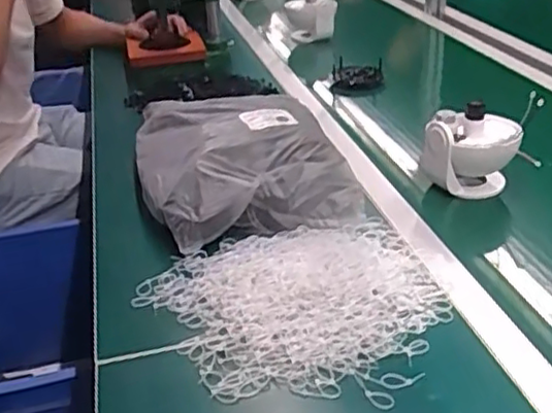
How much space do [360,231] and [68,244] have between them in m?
0.610

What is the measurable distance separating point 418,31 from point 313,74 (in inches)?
10.53

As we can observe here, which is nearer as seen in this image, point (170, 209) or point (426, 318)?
point (426, 318)

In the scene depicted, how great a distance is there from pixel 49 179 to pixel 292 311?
810mm

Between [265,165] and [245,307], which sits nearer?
[245,307]

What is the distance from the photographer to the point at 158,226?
31.54 inches

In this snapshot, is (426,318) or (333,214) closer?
(426,318)

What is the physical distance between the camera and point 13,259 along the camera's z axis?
120.0 centimetres

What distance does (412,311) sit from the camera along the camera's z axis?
2.159 ft

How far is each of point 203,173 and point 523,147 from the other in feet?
1.275

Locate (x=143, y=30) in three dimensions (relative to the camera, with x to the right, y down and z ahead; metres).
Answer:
(-0.270, -0.361, 1.404)

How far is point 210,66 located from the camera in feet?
4.460

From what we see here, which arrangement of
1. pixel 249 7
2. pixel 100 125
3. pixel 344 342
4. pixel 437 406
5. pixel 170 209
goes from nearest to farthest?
pixel 437 406 → pixel 344 342 → pixel 170 209 → pixel 100 125 → pixel 249 7

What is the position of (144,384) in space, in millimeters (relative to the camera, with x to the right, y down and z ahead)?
(-115, 157, 604)

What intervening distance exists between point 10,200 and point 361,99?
26.81 inches

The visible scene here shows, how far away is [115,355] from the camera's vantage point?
0.643 meters

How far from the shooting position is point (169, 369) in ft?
2.033

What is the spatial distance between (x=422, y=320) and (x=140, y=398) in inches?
10.52

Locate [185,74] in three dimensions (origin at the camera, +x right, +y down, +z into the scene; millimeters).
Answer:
(-173, -252, 1309)

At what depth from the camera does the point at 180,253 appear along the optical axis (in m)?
0.761

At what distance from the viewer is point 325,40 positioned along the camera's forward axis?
154.8 cm

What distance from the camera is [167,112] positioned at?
3.235 feet

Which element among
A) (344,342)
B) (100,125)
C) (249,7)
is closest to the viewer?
(344,342)
